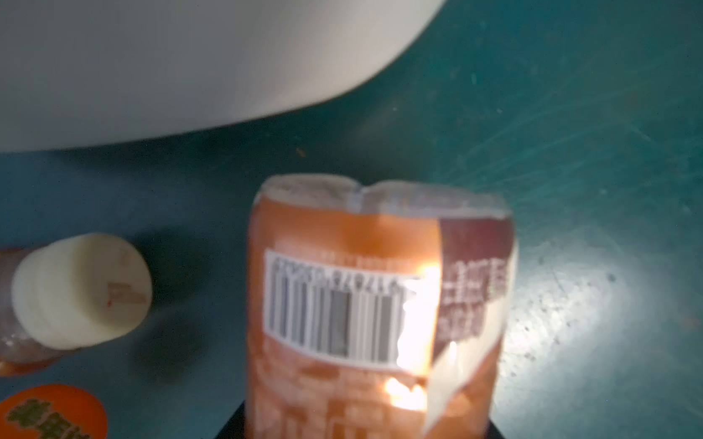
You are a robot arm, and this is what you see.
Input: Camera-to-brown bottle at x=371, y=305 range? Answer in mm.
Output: ~50 mm
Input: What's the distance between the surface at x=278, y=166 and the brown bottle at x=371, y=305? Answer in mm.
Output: ~66 mm
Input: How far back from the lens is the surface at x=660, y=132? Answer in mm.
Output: ~93 mm
